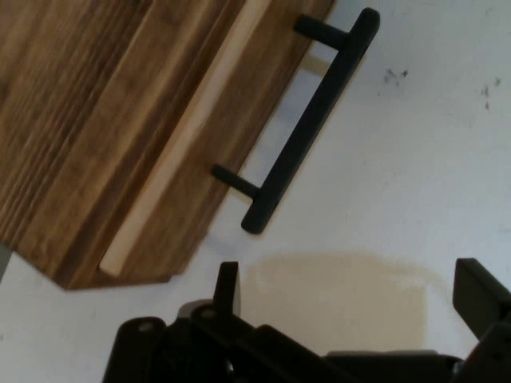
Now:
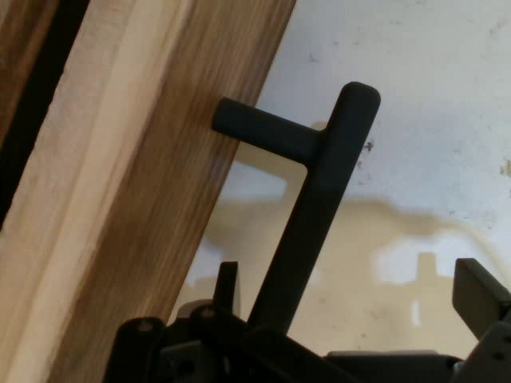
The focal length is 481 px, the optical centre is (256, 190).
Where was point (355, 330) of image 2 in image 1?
[381, 178]
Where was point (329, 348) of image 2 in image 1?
[364, 187]
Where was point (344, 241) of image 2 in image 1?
[382, 127]
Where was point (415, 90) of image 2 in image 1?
[437, 43]
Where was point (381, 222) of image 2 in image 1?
[405, 118]
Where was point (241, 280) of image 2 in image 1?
[316, 147]
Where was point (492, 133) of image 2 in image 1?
[479, 70]
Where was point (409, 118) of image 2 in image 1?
[431, 59]
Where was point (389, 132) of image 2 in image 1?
[418, 66]
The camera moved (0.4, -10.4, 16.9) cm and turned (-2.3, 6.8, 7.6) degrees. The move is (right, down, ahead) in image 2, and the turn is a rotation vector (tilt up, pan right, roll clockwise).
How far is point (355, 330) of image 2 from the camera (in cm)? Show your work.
In image 1: (381, 178)
Lens distortion: small
With the camera's turn undone = (381, 178) rotated by (2.3, -6.8, -7.6) degrees = (318, 147)
Parallax in y = 147 - 330 = -183 px
Pixels from centre = 147 - 190 = -43 px
Depth = (focal length × move down - pixels from centre × move ahead) / parallax = (481 × (-10.4) - (-43) × 16.9) / (-183) = (-5002.4 - (-726.7)) / (-183) = -4275.7 / (-183) = 23.4 cm
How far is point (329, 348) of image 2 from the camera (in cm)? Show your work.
In image 1: (364, 187)
Lens distortion: small
With the camera's turn undone = (364, 187) rotated by (2.3, -6.8, -7.6) degrees = (303, 158)
Parallax in y = 158 - 348 = -190 px
Pixels from centre = 158 - 190 = -32 px
Depth = (focal length × move down - pixels from centre × move ahead) / parallax = (481 × (-10.4) - (-32) × 16.9) / (-190) = (-5002.4 - (-540.8)) / (-190) = -4461.6 / (-190) = 23.5 cm
